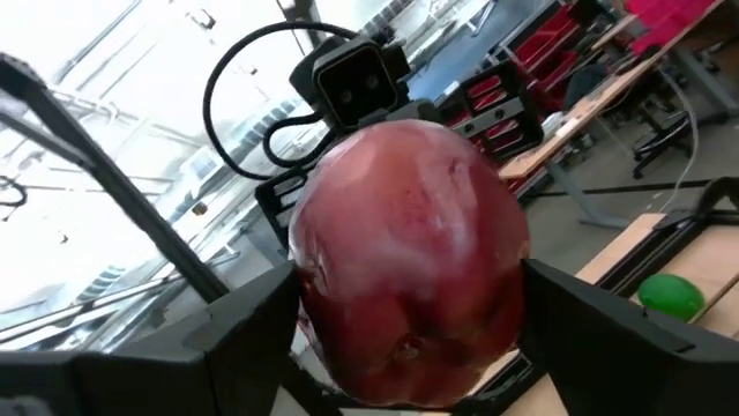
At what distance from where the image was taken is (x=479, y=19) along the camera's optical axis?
5.017m

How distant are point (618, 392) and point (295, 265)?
2.99 inches

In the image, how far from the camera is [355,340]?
0.087m

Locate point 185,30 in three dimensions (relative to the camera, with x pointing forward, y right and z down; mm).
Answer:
(2732, -1371, -1327)

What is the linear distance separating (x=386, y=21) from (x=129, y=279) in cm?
416.9

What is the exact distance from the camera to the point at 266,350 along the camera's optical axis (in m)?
0.081

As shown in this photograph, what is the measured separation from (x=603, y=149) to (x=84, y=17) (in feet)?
15.000

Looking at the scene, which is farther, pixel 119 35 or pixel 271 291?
pixel 119 35

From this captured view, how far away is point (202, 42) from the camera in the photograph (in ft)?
9.564

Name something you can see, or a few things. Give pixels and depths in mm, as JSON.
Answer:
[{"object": "apple", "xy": [404, 254], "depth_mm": 83}]

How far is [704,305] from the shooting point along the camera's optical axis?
51.5 cm

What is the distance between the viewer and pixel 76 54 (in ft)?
7.622

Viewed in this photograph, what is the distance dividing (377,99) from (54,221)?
380.0 centimetres

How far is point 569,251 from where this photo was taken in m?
2.844

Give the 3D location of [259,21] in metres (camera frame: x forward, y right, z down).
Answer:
(3.126, -0.942, -1.593)

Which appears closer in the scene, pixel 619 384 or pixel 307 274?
pixel 619 384

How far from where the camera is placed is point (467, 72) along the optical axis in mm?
5013

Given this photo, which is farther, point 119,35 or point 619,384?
point 119,35
